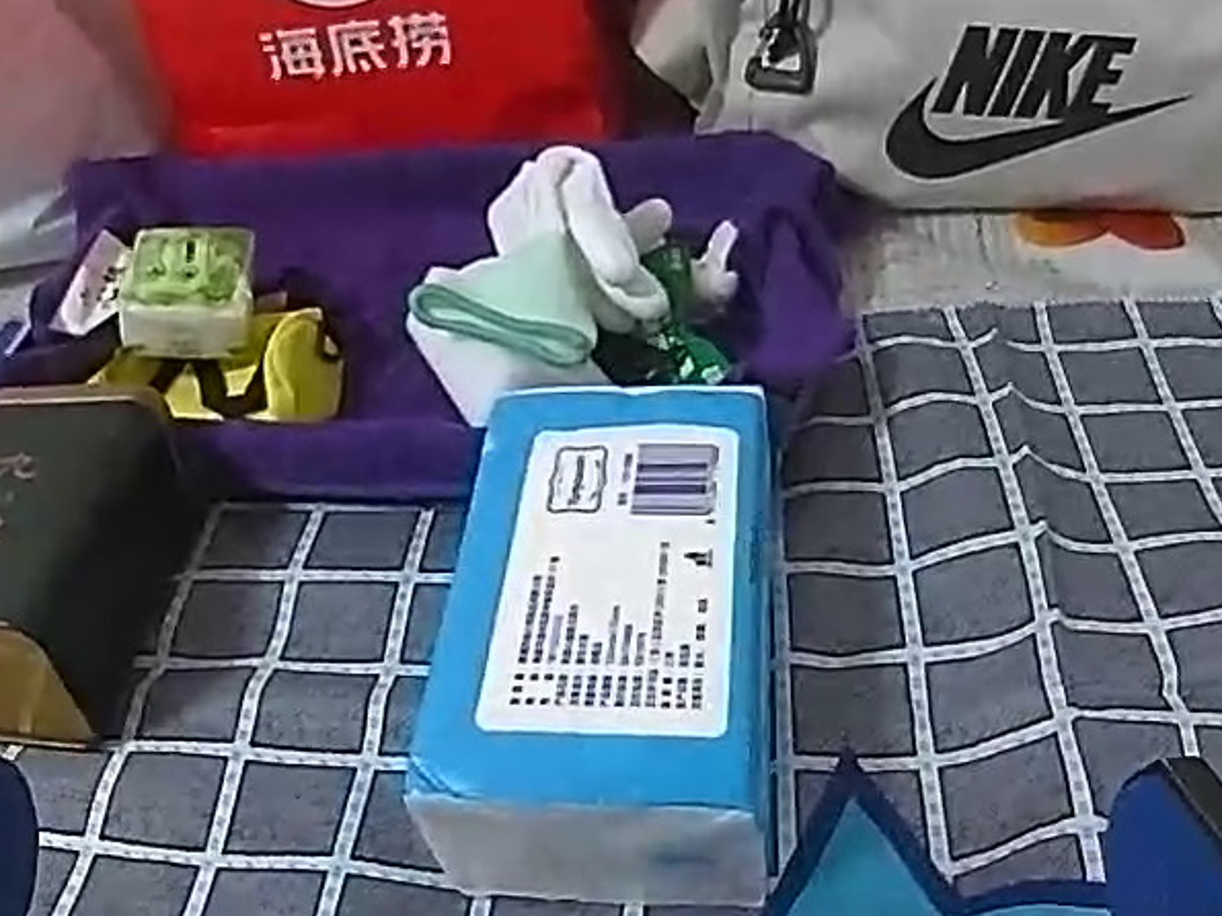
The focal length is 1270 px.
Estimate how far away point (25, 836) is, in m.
0.105
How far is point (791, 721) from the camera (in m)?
0.371
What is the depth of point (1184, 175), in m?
0.547
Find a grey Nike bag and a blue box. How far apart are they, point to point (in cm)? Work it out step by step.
Grey Nike bag: pixel (1089, 15), depth ≈ 51.6 cm
Blue box: pixel (600, 691), depth ≈ 32.1 cm
Difference across the image ≈ 33.3 cm
Depth difference = 51.6 - 32.1 = 19.5 cm
Distance = √(difference across the image² + depth difference²) = √(33.3² + 19.5²) = 38.6 cm
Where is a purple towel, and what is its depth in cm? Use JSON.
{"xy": [348, 229], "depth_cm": 61.4}
